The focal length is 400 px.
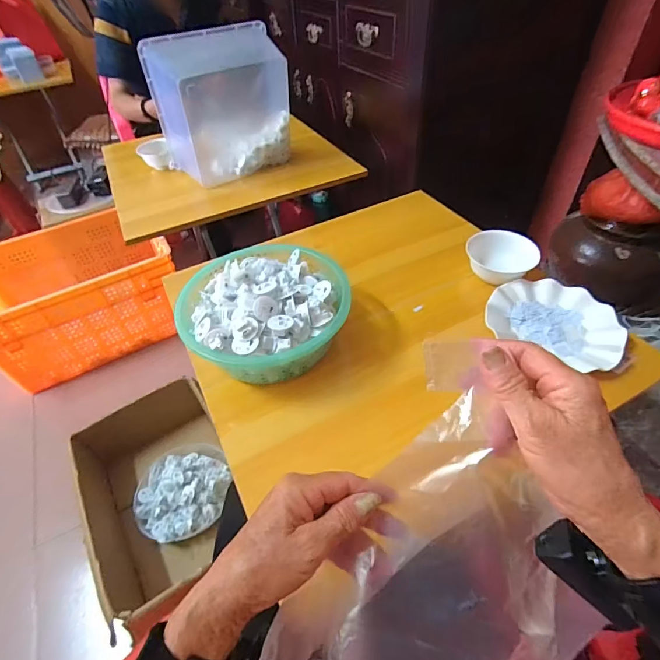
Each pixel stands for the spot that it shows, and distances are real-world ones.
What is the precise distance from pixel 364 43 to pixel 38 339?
116.8 centimetres

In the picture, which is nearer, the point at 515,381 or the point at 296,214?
the point at 515,381

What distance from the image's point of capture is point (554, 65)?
1072 mm

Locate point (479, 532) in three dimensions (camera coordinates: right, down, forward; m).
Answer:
(0.106, 0.143, 0.280)

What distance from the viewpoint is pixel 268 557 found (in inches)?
10.00

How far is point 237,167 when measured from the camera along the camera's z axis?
3.294ft

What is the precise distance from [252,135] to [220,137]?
3.15 inches

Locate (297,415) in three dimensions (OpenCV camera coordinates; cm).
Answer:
(-4.3, 11.5, 53.1)

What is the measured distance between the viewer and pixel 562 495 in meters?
0.235

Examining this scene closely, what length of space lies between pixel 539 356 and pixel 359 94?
3.836 feet

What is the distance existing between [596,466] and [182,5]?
173.4 centimetres

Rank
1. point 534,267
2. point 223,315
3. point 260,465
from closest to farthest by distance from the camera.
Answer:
point 260,465
point 223,315
point 534,267

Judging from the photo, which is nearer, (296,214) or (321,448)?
(321,448)

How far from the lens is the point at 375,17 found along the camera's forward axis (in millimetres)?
902

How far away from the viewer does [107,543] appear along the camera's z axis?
0.869 m

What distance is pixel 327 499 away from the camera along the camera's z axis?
0.947ft

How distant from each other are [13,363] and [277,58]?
106.7 centimetres

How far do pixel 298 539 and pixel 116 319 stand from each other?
1136 millimetres

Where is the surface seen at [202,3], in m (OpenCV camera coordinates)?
(-0.449, -1.145, 1.388)

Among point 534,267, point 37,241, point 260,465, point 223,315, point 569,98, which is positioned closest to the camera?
point 260,465

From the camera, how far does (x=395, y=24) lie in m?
0.854

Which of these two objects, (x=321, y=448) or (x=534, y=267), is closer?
(x=321, y=448)

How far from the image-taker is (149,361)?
132.7 cm
